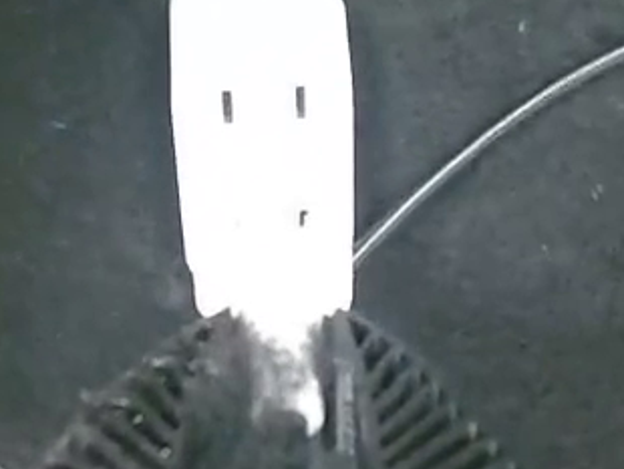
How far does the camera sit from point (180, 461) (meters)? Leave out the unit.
0.101
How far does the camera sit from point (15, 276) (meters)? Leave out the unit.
0.177
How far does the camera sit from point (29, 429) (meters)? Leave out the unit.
0.192
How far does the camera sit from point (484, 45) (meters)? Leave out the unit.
0.161
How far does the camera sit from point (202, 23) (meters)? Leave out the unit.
0.141
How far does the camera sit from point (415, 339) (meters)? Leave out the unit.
0.186
